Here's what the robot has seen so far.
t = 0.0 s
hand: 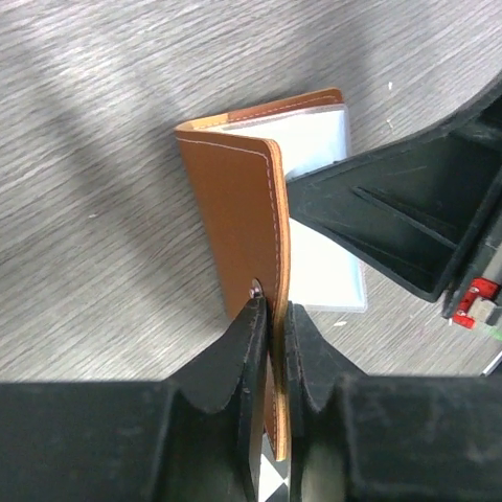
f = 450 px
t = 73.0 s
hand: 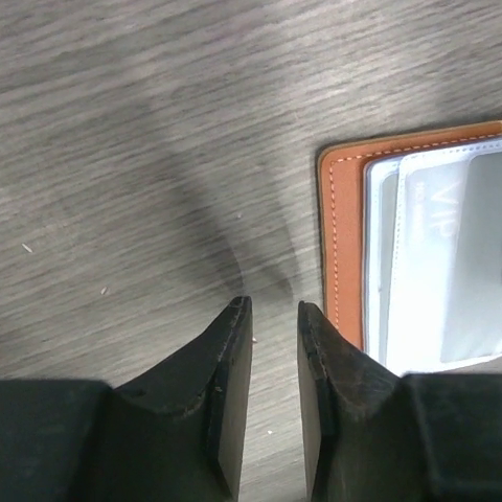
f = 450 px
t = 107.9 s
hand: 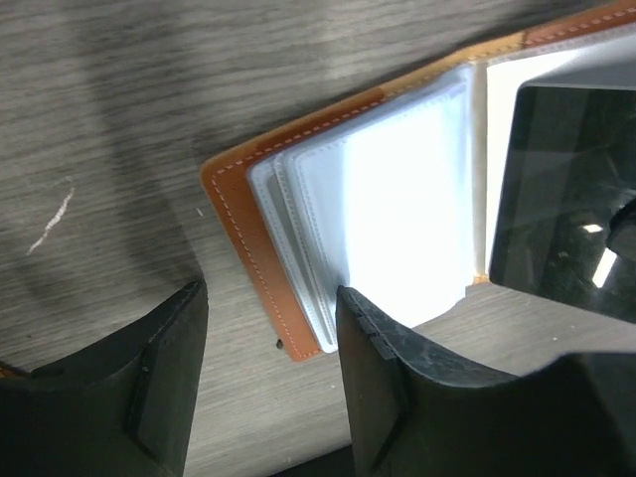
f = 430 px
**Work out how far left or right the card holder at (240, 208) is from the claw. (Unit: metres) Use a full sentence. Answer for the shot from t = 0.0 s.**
The left/right gap between the gripper fingers and the card holder at (240, 208) measures 0.010 m to the left.

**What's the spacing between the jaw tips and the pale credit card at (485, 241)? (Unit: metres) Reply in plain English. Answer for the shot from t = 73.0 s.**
Distance from the fingertips to the pale credit card at (485, 241): 0.076 m.

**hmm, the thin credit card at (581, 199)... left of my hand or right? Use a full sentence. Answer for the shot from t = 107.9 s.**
To line up with the thin credit card at (581, 199), the gripper must shift right.

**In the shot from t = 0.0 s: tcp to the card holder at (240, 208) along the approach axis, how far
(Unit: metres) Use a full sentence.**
Measured along the approach axis, the fingertips are short of the card holder at (240, 208) by 0.022 m.

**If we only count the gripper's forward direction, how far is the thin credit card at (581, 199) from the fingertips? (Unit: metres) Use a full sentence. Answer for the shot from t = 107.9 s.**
Along the gripper's pointing direction, the thin credit card at (581, 199) lies ahead of the fingertips by 0.015 m.

